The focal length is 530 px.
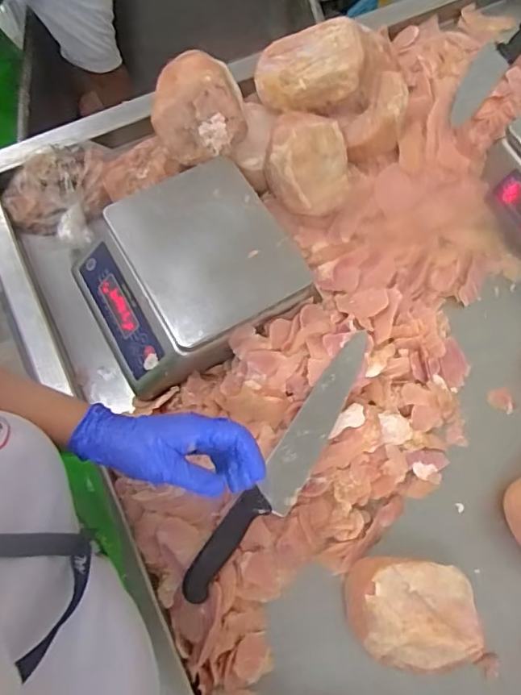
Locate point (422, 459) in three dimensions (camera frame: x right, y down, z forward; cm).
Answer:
(20.5, 14.2, 67.7)

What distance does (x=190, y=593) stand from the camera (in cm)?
56.7

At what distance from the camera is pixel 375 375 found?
0.663 metres

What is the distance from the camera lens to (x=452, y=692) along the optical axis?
1.998 feet

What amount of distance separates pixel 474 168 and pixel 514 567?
556 millimetres

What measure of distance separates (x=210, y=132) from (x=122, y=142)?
196 mm

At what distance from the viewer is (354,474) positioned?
64.8 cm

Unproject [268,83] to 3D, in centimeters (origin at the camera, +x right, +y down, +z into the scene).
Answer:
(1.1, -35.7, 72.0)

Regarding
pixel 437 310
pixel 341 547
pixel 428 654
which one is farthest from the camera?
pixel 437 310

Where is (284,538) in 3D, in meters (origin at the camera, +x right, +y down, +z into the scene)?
(0.027, 0.219, 0.613)

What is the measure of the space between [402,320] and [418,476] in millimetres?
205

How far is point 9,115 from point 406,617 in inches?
49.85

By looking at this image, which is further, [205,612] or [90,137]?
[90,137]

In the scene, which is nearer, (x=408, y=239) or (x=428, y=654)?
(x=428, y=654)

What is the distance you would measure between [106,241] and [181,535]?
1.239 ft

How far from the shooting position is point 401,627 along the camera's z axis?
558mm

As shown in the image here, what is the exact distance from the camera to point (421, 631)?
55.5 centimetres

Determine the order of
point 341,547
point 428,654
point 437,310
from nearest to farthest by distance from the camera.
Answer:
point 428,654 → point 341,547 → point 437,310

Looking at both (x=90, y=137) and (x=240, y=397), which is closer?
(x=240, y=397)

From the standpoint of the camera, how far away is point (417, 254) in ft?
2.570

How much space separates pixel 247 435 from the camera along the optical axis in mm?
467

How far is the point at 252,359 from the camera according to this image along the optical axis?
0.665m

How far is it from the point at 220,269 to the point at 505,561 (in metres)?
0.499
